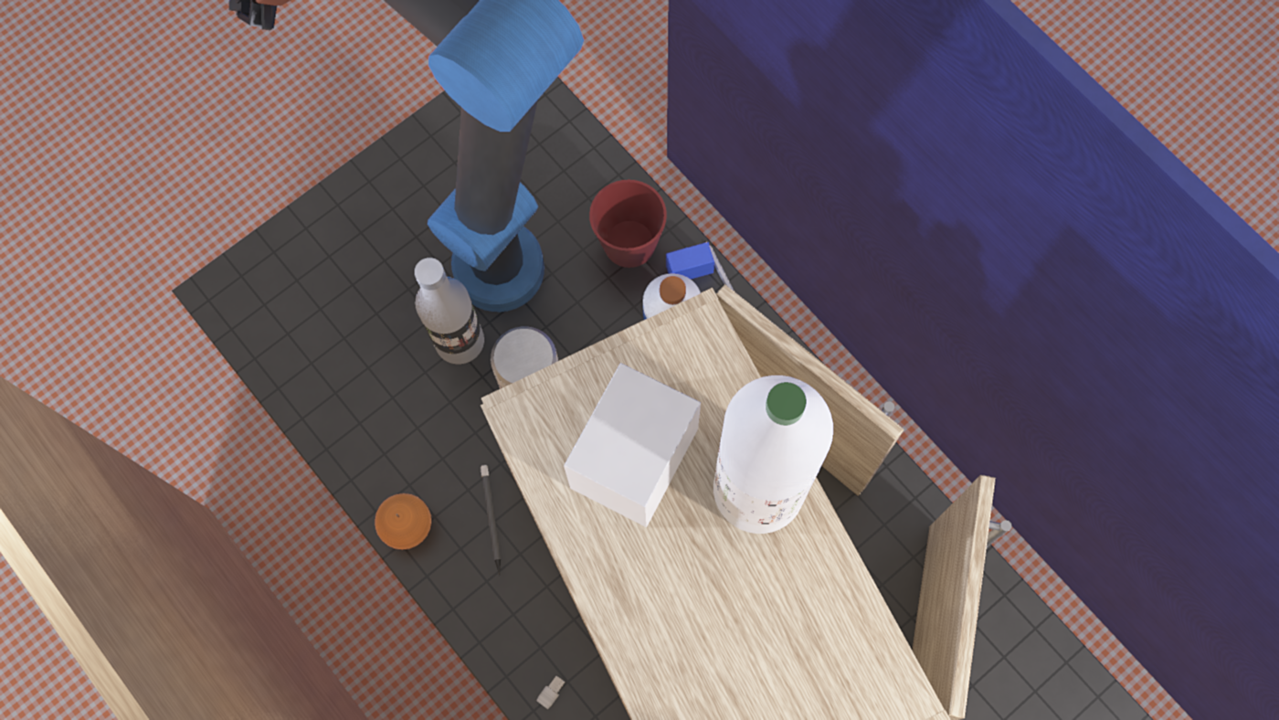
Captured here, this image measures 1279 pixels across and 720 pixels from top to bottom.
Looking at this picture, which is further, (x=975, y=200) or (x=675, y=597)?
(x=975, y=200)

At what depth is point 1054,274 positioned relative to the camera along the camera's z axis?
5.340 feet

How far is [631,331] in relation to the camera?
1.389 meters

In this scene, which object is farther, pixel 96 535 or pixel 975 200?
pixel 975 200

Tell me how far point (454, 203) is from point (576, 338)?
255mm

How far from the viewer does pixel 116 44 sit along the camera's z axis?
263.3 centimetres

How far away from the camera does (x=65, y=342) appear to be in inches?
96.62

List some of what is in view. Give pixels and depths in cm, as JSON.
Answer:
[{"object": "plug", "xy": [550, 693], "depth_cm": 153.6}, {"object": "bottle", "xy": [448, 313], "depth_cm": 151.8}]

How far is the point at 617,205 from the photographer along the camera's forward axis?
1.676 metres

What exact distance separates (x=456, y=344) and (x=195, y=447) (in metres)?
0.989

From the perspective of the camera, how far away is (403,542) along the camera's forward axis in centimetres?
155.6

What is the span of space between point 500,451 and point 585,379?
11.54 inches

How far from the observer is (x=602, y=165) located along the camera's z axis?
5.711 feet

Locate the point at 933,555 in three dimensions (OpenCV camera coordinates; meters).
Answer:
(0.325, 0.217, 1.531)

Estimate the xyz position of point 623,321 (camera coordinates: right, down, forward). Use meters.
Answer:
(-0.019, -0.047, 1.678)

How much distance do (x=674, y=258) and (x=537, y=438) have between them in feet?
1.274

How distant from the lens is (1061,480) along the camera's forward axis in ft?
6.637

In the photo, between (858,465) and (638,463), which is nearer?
(638,463)
